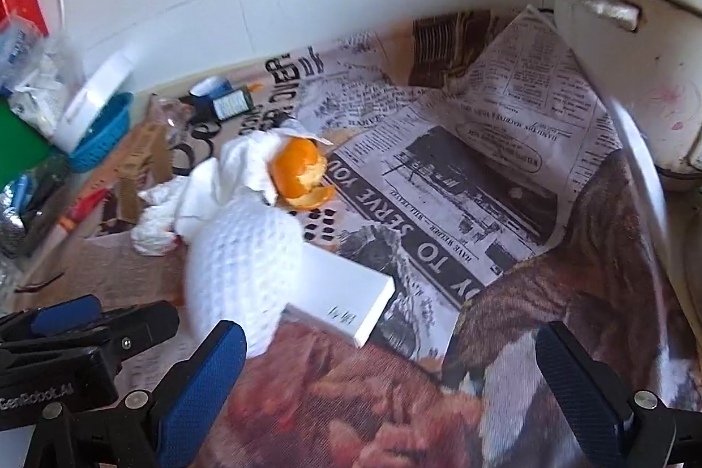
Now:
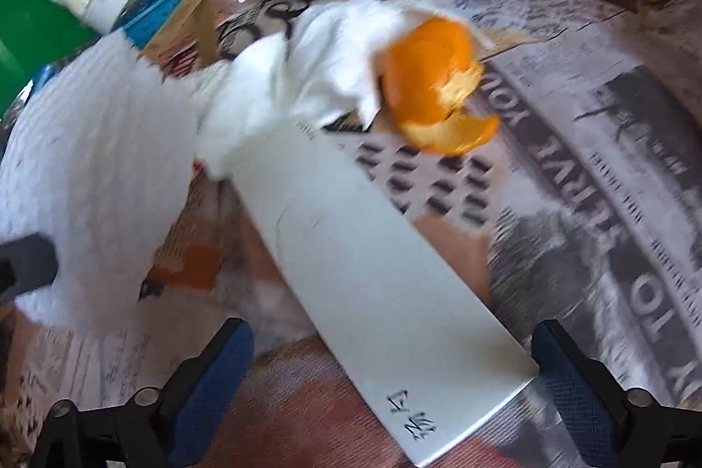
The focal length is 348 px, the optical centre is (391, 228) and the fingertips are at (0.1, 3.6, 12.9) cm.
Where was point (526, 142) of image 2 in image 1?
[355, 194]
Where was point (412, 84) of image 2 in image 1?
[286, 177]
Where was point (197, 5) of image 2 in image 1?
[145, 134]
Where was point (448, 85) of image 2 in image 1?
[305, 174]
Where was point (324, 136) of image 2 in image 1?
[247, 213]
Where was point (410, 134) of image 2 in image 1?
[290, 203]
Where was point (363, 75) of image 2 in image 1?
[263, 177]
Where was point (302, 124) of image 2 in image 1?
[234, 209]
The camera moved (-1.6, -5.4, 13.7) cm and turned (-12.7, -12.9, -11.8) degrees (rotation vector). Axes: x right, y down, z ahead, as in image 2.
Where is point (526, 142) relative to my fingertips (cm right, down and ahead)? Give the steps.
In image 1: (355, 194)
Lens distortion: too large to triangulate
Depth ≈ 15.4 cm
Right of the camera ≈ 6.5 cm
Down from the camera ≈ -4.1 cm
Offset = (right, down, depth) − fingertips = (6.5, -4.1, 15.4) − (0.1, 3.6, 12.9) = (6.4, -7.7, 2.5) cm
Between the fingers? no
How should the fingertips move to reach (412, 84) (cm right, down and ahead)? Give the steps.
In image 1: (286, 177)
Lens distortion: too large to triangulate
Depth ≈ 14.0 cm
Right of the camera ≈ 0.9 cm
Down from the camera ≈ -6.2 cm
Offset = (right, down, depth) − fingertips = (0.9, -6.2, 14.0) − (0.1, 3.6, 12.9) = (0.8, -9.8, 1.1) cm
Between the fingers? no
